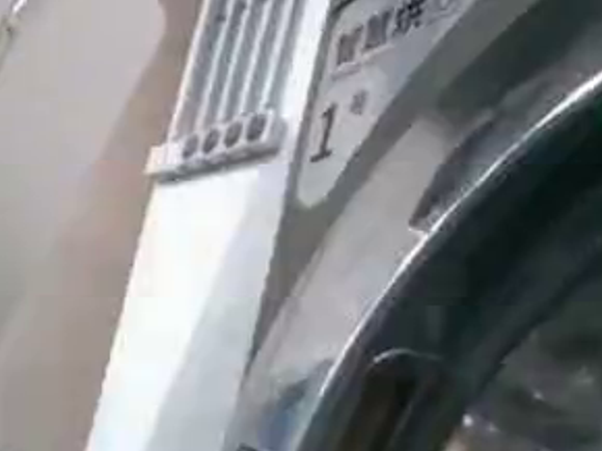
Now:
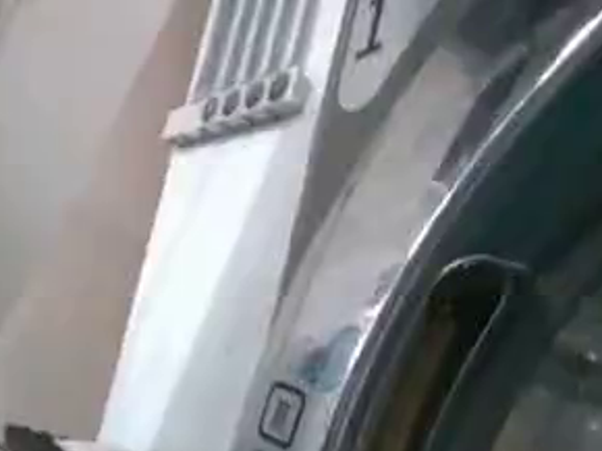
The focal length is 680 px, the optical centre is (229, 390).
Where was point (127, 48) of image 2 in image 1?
[111, 93]
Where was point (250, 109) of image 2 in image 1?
[228, 148]
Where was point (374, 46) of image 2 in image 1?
[326, 153]
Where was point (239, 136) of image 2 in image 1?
[219, 172]
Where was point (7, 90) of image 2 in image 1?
out of view
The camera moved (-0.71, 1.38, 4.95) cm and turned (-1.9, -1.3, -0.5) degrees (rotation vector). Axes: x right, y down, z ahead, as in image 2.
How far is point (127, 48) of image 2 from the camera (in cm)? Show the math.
Same point in image 1: (111, 93)
Lens distortion: small
With the camera's turn undone = (111, 93) rotated by (1.9, 1.3, 0.5) degrees = (128, 66)
Shift in y = 66 - 48 = 18 px
Pixels from centre = 66 - 390 = -324 px
Depth = (focal length × move down - pixels from centre × move ahead) / shift = (680 × 1.38 - (-324) × 4.95) / 18 = (938.4 - (-1603.8)) / 18 = 2542.2 / 18 = 141.2 cm
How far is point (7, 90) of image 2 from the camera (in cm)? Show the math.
Same point in image 1: out of view, so can't triangulate
Estimated depth ≈ 128.4 cm
